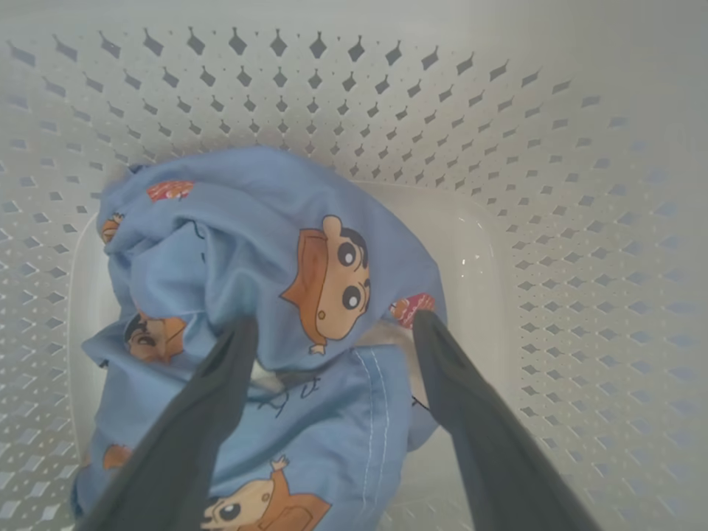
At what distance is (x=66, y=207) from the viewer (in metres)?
0.15

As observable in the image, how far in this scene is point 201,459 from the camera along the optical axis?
65 millimetres

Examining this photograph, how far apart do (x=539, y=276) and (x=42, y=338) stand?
238 mm

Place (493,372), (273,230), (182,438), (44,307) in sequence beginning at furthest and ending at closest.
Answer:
(493,372) > (44,307) > (273,230) > (182,438)

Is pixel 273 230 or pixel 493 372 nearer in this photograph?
pixel 273 230

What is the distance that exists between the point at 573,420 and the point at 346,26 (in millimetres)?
190

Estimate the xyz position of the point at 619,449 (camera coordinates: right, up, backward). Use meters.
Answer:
(0.112, -0.077, -0.146)

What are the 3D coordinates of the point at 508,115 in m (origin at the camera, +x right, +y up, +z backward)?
(0.059, 0.057, -0.141)

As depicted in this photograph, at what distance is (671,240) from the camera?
12.9 centimetres

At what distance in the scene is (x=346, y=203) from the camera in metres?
0.14

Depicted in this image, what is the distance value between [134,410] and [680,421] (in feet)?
0.65

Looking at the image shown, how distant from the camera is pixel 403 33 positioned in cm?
10.8

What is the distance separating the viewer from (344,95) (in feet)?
0.43

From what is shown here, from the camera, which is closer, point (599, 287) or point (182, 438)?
point (182, 438)

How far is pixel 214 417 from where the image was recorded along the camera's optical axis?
71mm

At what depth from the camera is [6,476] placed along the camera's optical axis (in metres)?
0.13

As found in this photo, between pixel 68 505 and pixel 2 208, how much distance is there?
0.13 metres

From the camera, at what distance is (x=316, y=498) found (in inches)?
5.21

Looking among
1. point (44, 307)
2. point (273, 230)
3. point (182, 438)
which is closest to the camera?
point (182, 438)

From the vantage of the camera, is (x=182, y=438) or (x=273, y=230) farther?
(x=273, y=230)

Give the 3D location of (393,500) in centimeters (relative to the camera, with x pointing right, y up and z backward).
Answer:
(2.1, -12.6, -18.5)

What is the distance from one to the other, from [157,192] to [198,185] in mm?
17

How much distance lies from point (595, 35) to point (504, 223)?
0.344 feet
